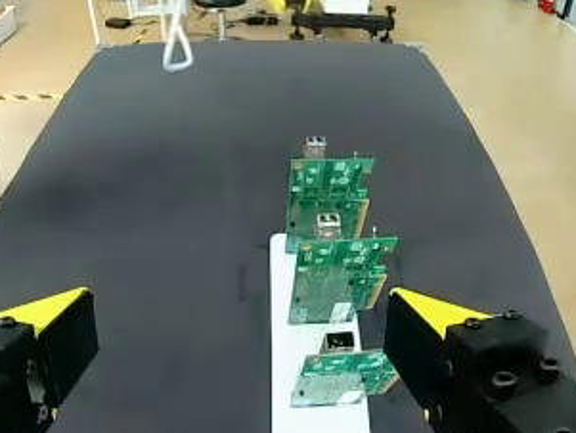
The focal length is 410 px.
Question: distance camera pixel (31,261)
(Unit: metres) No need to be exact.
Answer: I'd estimate 0.39 metres.

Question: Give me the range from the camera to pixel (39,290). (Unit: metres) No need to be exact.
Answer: I'd say 0.37 metres.

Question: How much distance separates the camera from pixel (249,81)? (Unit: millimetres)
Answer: Maybe 639 millimetres.

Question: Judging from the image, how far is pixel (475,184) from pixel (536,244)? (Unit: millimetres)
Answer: My estimate is 1142 millimetres.

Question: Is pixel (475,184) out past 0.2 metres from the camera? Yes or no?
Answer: yes

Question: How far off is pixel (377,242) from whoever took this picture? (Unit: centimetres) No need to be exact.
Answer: Pixel (377,242) sits about 26 centimetres away.

